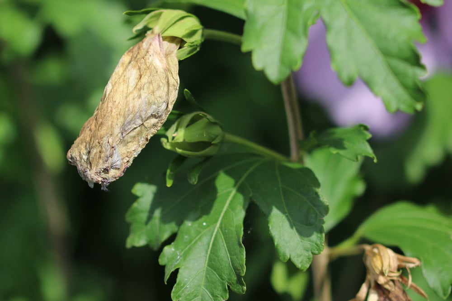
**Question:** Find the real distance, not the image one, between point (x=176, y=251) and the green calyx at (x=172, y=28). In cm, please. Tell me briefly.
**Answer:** ~6.1 cm

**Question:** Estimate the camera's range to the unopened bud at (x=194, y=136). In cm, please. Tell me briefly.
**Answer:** Somewhere near 21.4 cm.

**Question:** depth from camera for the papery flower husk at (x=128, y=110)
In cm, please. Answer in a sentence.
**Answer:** It's roughly 19.7 cm from the lens.

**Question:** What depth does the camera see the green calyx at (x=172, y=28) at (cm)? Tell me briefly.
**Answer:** 20.8 cm or so.

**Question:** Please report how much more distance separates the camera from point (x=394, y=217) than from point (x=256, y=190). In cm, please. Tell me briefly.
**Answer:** Looks like 3.8 cm.

